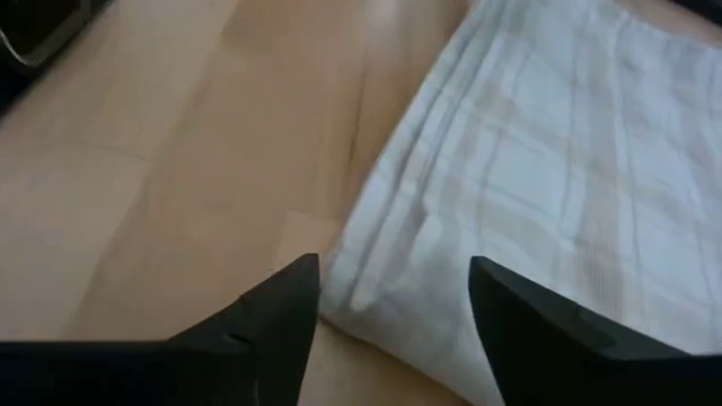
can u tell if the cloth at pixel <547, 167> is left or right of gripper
Confirmed: right.
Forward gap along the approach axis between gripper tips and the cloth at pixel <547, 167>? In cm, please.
I'd say 8.8 centimeters.
